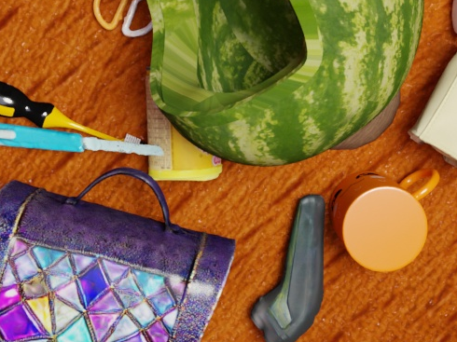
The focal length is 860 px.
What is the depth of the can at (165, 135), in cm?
79.0
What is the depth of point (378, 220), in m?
0.770
